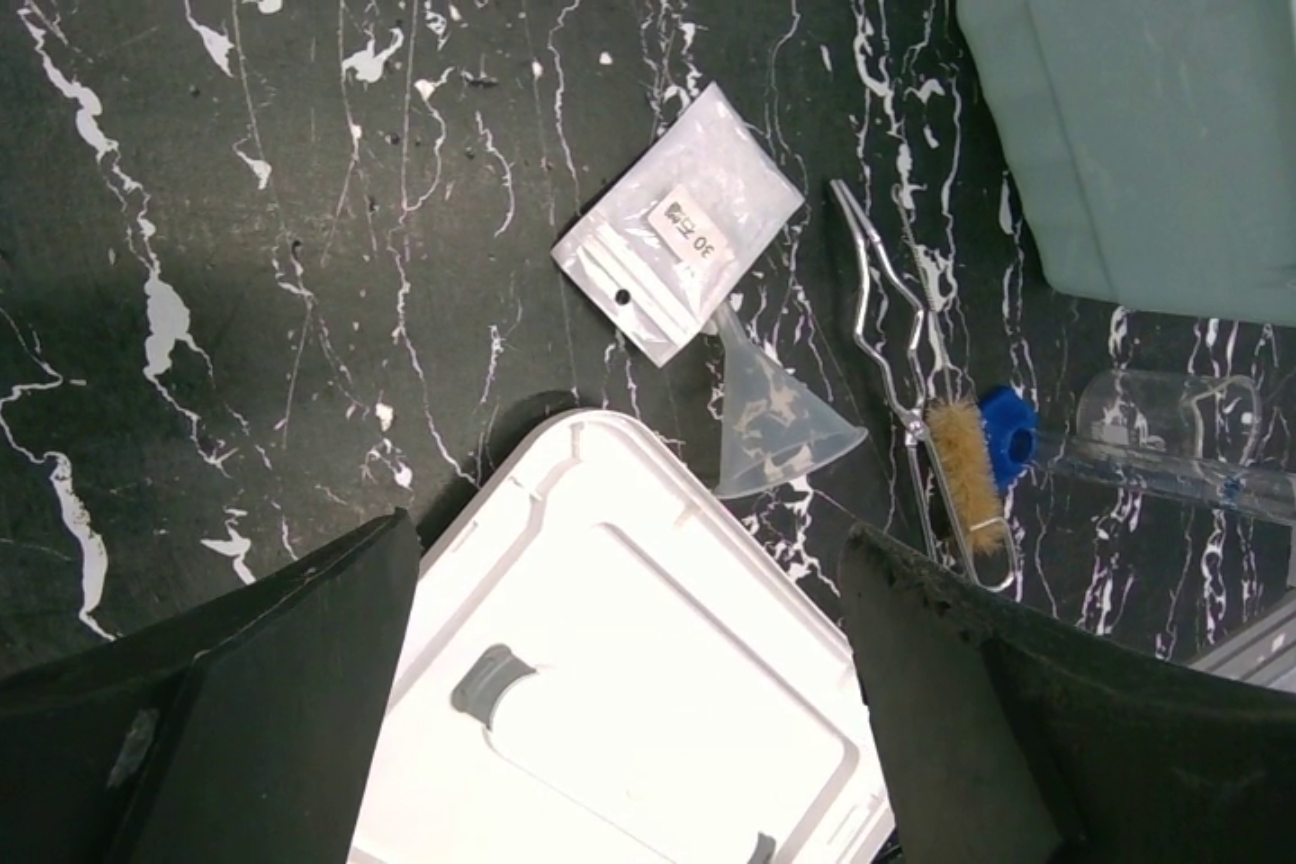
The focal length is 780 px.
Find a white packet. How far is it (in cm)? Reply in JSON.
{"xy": [672, 238], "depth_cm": 28.3}
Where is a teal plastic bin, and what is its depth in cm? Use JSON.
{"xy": [1201, 117], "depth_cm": 29.9}
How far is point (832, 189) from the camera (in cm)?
32.5
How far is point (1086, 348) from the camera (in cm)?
43.9
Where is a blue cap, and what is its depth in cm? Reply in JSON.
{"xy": [1010, 422], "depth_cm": 40.3}
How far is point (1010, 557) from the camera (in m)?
0.410
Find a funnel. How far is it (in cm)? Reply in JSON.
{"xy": [789, 432], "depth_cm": 34.2}
